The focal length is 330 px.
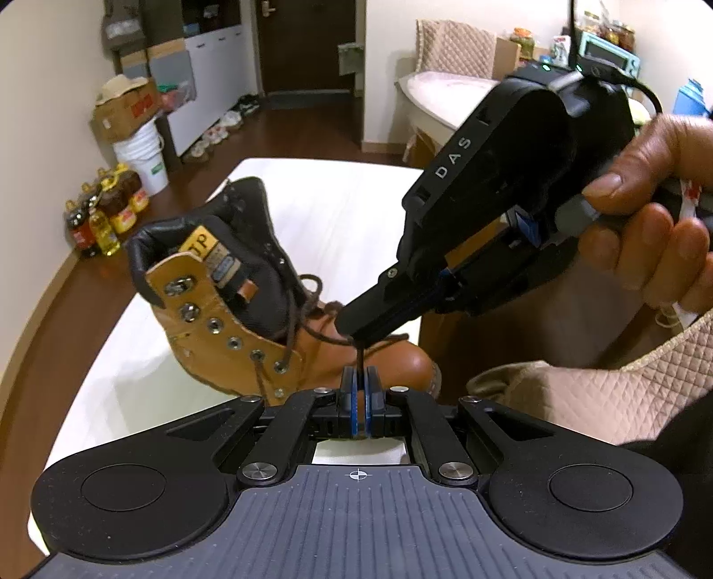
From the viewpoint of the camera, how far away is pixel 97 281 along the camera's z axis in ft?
4.079

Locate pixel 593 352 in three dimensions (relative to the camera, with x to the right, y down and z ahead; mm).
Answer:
(931, 232, 1075)

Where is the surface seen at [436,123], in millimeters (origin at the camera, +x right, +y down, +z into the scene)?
(151, -338, 585)

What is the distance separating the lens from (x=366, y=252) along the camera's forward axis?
44.9cm

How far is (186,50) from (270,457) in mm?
2459

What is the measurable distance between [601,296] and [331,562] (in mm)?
1669

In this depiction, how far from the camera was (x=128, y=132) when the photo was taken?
51.87 inches

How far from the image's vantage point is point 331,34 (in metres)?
2.437

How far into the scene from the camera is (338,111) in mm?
2527

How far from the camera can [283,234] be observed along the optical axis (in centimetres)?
47.3

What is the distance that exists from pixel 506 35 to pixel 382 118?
0.944 meters

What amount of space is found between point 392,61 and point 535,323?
1.580 meters

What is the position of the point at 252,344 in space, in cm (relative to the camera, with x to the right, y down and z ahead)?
(-7.7, 3.6, 22.9)

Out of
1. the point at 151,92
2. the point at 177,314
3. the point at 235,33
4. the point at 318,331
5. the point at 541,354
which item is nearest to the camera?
the point at 177,314

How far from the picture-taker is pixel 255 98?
2601 millimetres

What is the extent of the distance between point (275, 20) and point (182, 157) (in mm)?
1809

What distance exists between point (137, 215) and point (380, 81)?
5.269 feet

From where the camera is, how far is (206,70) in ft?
6.097

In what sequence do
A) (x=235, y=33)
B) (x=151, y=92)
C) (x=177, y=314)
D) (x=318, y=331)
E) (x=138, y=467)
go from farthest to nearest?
1. (x=235, y=33)
2. (x=151, y=92)
3. (x=318, y=331)
4. (x=177, y=314)
5. (x=138, y=467)

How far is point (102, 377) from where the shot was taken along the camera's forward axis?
0.305m

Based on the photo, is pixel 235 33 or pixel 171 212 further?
pixel 235 33

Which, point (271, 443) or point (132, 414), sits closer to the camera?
point (271, 443)
